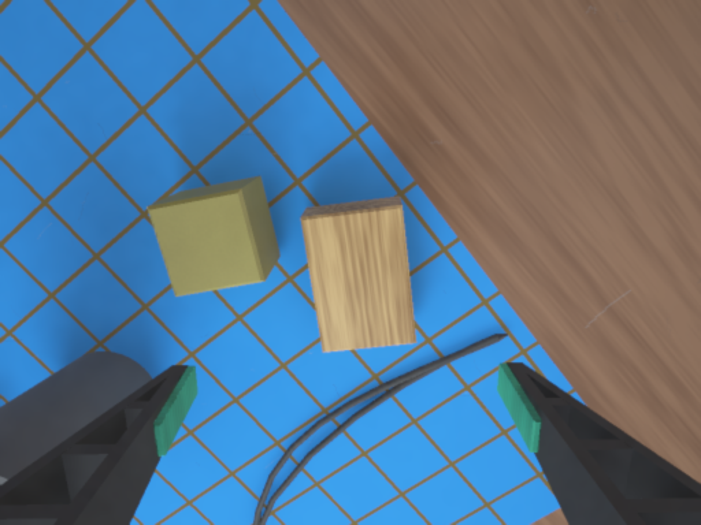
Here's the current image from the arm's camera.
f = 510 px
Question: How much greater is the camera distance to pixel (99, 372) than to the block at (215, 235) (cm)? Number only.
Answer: 4

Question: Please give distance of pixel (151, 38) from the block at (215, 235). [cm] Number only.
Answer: 8

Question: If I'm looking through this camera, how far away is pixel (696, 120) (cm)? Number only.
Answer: 20

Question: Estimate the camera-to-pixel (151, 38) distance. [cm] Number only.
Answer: 20

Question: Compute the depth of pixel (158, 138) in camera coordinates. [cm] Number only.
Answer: 21

